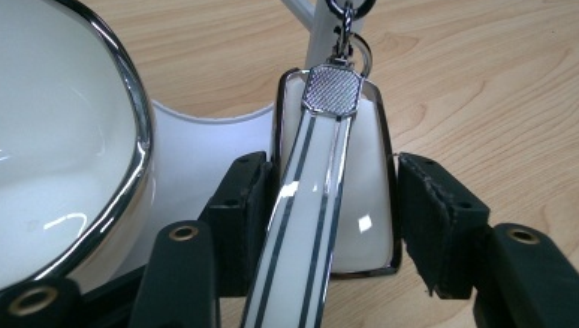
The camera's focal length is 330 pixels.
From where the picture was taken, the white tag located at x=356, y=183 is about 98mm away.
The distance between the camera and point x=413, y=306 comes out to 155mm.
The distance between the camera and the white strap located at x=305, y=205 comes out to 79mm.
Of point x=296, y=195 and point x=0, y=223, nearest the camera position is point x=296, y=195.
